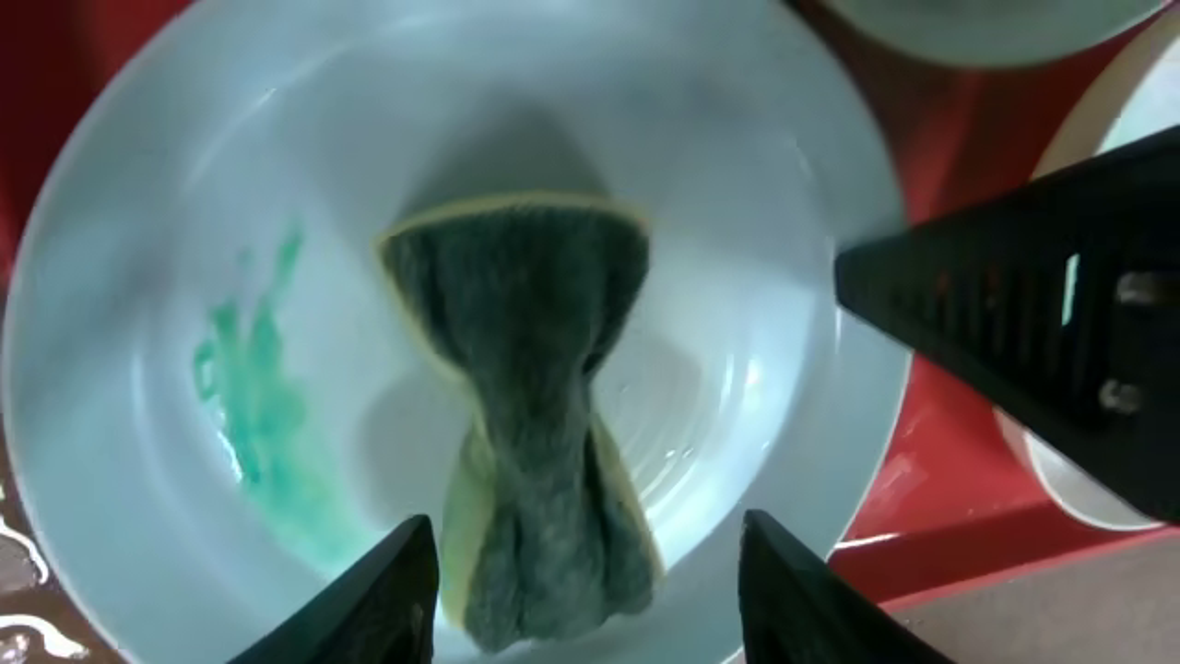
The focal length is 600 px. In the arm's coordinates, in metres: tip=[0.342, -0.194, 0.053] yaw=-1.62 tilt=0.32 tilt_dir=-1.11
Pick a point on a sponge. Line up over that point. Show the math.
Sponge: pixel (526, 369)
Spot straight below the gripper: (550, 462)
Error right in the image ~ -0.004 m
Error up in the image ~ 0.019 m
Image right, in the arm's axes = (cos(yaw), sin(yaw)) = (cos(-1.62), sin(-1.62)) = (-0.049, -0.999)
Image up, in the arm's axes = (-sin(yaw), cos(yaw)) = (0.999, -0.049)
Move = error right * image right + error up * image up = -0.004 * (-0.049, -0.999) + 0.019 * (0.999, -0.049) = (0.019, 0.003) m
New position = tip + move = (0.342, -0.194) + (0.019, 0.003) = (0.361, -0.191) m
Distance to move = sqrt(0.019**2 + 0.003**2) = 0.019 m
Lined up before moving (within 0.02 m)? 0.019 < 0.02, so yes
